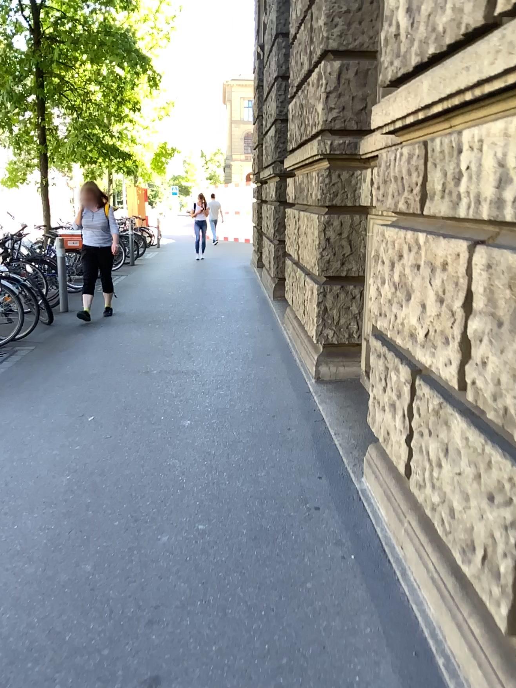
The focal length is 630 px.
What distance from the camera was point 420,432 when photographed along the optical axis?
2.25m

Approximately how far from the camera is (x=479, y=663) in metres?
1.73

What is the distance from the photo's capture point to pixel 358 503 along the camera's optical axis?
9.60 ft

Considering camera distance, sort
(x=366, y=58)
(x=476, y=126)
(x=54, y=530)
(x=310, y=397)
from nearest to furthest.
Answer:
1. (x=476, y=126)
2. (x=54, y=530)
3. (x=366, y=58)
4. (x=310, y=397)

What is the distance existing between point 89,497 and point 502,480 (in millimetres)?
2078

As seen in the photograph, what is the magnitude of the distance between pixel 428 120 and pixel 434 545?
1.49 m

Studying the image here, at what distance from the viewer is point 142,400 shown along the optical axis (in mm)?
4452

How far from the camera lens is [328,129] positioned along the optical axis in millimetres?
4262

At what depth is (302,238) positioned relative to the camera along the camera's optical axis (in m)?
4.85

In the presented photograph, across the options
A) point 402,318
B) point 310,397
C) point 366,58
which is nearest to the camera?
point 402,318

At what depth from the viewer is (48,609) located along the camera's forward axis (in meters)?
2.22

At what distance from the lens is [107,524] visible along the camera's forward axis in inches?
110

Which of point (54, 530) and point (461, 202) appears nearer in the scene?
point (461, 202)

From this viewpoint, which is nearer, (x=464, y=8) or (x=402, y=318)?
(x=464, y=8)

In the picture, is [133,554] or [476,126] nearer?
[476,126]

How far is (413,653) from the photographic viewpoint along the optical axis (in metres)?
1.98

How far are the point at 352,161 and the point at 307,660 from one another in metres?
3.11

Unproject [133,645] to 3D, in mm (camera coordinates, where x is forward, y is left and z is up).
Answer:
(2035, 398, -966)

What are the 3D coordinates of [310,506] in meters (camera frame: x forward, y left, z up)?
(2.91, -0.24, -0.75)

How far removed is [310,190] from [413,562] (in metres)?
2.98

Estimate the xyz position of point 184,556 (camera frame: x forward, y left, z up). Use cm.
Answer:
(253, 29, -85)

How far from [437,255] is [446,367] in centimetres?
37

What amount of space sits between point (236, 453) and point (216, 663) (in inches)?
64.1
